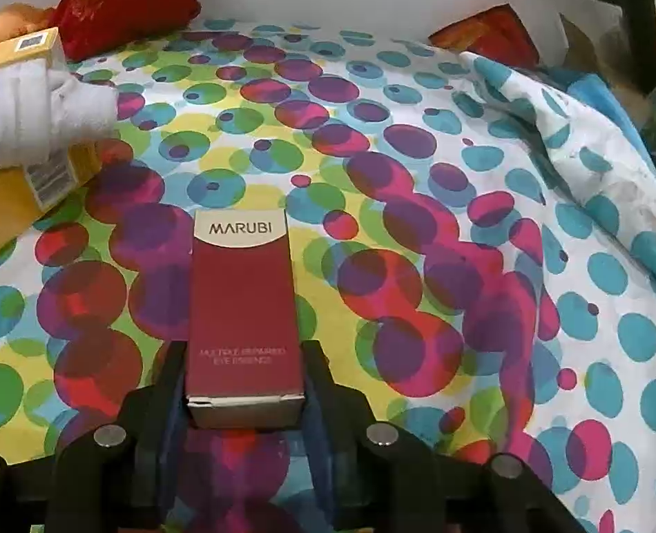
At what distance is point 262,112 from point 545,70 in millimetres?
209

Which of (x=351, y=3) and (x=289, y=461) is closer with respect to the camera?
(x=289, y=461)

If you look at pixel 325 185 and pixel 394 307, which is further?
pixel 325 185

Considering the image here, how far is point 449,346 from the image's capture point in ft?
0.362

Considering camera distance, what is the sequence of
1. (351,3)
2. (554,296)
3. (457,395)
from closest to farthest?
(457,395) → (554,296) → (351,3)

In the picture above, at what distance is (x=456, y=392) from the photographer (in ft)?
0.337

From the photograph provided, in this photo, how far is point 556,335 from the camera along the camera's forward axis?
11.8cm

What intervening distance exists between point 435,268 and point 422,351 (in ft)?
0.091

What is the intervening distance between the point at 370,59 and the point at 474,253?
12.6 cm

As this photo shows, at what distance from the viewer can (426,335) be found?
4.38 inches

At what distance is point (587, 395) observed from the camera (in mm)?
107

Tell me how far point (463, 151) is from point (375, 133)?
0.124ft

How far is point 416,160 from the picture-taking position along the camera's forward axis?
155 mm

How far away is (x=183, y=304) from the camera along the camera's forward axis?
4.08 inches

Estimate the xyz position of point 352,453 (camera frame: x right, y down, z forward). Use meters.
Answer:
(0.006, 0.035, 0.074)

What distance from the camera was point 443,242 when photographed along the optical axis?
13.2 cm

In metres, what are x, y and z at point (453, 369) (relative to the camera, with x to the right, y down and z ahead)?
(0.034, 0.027, 0.106)
